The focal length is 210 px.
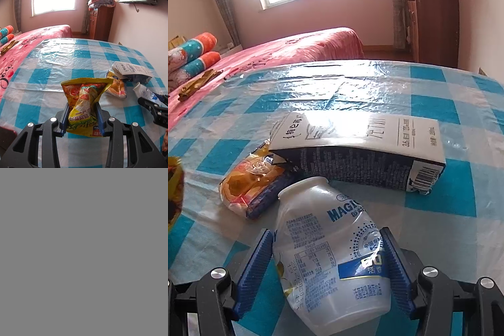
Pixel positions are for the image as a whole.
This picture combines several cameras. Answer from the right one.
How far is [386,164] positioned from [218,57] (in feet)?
7.984

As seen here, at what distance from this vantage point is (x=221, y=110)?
304 millimetres

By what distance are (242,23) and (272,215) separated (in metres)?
3.309

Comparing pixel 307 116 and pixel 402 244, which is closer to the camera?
pixel 402 244

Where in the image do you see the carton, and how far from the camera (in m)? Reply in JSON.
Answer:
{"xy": [359, 155], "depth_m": 0.137}

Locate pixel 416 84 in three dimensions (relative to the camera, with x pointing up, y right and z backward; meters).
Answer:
(0.120, 0.115, -0.260)

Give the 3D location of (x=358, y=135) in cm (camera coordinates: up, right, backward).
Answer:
(2.3, 1.6, -14.2)

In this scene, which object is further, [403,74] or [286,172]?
[403,74]

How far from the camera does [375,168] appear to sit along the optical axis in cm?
14.1

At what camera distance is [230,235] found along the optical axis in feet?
0.459

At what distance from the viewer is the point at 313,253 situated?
9.8 centimetres

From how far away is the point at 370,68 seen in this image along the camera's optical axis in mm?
318

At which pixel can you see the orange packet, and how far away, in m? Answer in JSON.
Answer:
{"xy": [248, 190], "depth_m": 0.153}

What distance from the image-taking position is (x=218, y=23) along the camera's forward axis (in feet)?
7.050

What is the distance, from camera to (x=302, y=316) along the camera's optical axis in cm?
7.5

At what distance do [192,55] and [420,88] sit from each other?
221.3cm

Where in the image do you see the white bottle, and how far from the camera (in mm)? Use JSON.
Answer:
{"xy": [329, 260], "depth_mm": 93}

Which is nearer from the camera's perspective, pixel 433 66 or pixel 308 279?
pixel 308 279

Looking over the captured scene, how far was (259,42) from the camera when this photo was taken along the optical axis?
246.6cm

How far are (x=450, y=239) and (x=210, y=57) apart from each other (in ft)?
7.991
